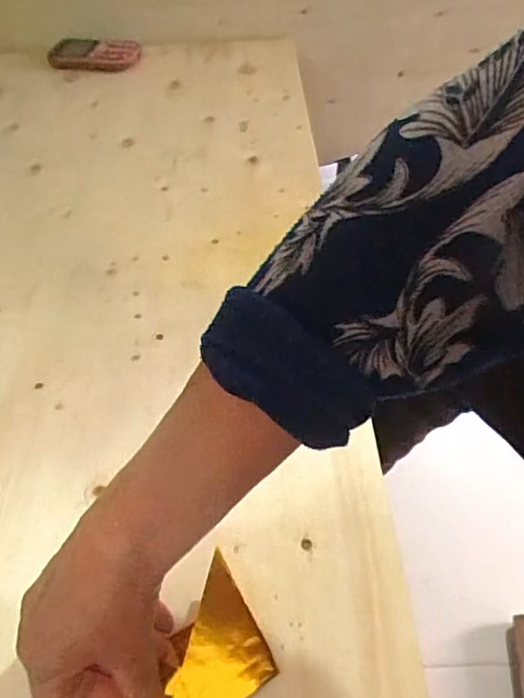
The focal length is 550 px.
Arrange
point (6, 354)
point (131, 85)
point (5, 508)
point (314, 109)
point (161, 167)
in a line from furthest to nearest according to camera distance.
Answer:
point (314, 109)
point (131, 85)
point (161, 167)
point (6, 354)
point (5, 508)

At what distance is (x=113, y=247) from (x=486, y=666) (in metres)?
0.652

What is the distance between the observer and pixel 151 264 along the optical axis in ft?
1.726

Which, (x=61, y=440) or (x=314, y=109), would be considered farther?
(x=314, y=109)

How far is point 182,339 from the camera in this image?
0.467 m

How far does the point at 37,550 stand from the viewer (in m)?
0.361

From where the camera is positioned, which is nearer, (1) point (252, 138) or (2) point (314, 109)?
(1) point (252, 138)

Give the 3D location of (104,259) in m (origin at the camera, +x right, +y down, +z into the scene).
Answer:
(-0.152, -0.087, 0.530)

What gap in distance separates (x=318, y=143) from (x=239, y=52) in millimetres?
252

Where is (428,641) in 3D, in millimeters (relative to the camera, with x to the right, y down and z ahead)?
(210, 368, 689)

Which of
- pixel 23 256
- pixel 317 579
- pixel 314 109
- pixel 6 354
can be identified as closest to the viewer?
pixel 317 579

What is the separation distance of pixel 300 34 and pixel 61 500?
80.2 centimetres

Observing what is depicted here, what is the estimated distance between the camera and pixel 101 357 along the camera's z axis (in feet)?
1.501

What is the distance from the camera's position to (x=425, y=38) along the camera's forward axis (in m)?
0.906

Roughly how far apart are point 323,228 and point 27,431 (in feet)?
0.990

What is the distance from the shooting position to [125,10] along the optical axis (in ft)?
2.888

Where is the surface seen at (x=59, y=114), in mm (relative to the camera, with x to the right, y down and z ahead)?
(-267, -310, 722)

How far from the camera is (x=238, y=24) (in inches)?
35.56

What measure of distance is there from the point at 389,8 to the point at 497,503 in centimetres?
77.8

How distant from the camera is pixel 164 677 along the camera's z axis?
30.5 cm

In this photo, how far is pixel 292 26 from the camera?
2.819 feet

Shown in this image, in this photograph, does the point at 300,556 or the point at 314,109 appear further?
the point at 314,109

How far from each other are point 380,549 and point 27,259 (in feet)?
1.377
